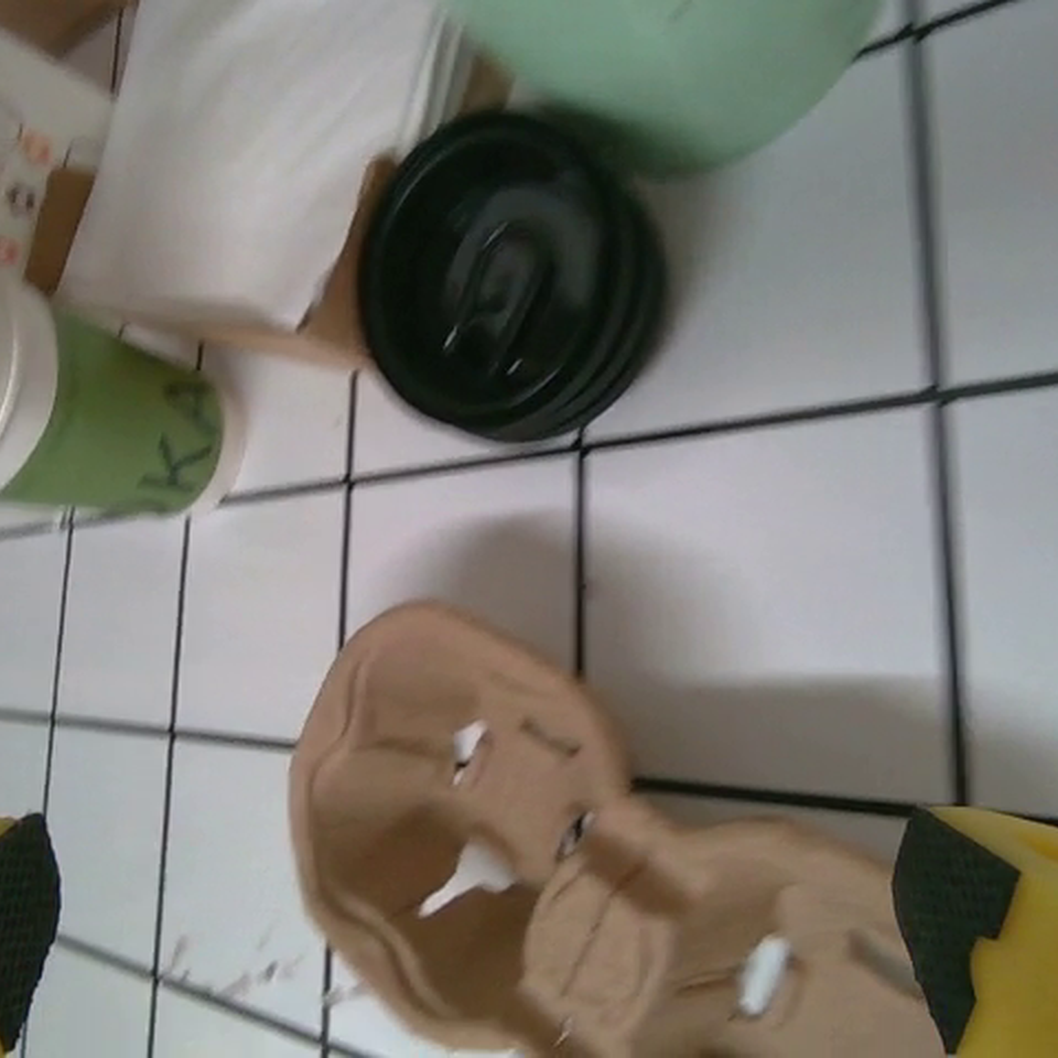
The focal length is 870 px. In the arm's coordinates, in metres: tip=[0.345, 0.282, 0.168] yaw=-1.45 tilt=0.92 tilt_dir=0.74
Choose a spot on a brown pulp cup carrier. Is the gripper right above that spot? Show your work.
Brown pulp cup carrier: at (565, 884)
Where the gripper would land: (853, 791)
Gap right in the image ≈ -0.057 m
Gap up in the image ≈ -0.020 m
Image right, in the arm's axes = (cos(yaw), sin(yaw)) = (cos(-1.45), sin(-1.45)) = (0.121, -0.993)
Image up, in the arm's axes = (-sin(yaw), cos(yaw)) = (0.993, 0.121)
Move = gap right × image right + gap up × image up = -0.057 × (0.121, -0.993) + (-0.020) × (0.993, 0.121) = (-0.027, 0.054) m
Goal = tip + move = (0.345, 0.282) + (-0.027, 0.054) = (0.318, 0.336) m
Length of the move = √((-0.027)² + 0.054²) = 0.060 m
Lined up (within 0.02 m)? 0.060 ≥ 0.02, so no
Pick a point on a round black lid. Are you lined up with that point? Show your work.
Round black lid: at (514, 270)
Where the gripper would land: (853, 791)
Gap right in the image ≈ -0.067 m
Gap up in the image ≈ 0.150 m
Image right, in the arm's axes = (cos(yaw), sin(yaw)) = (cos(-1.45), sin(-1.45)) = (0.121, -0.993)
Image up, in the arm's axes = (-sin(yaw), cos(yaw)) = (0.993, 0.121)
Move = gap right × image right + gap up × image up = -0.067 × (0.121, -0.993) + 0.150 × (0.993, 0.121) = (0.141, 0.085) m
Goal = tip + move = (0.345, 0.282) + (0.141, 0.085) = (0.486, 0.367) m
Length of the move = √(0.141² + 0.085²) = 0.165 m
Lined up (within 0.02 m)? 0.165 ≥ 0.02, so no
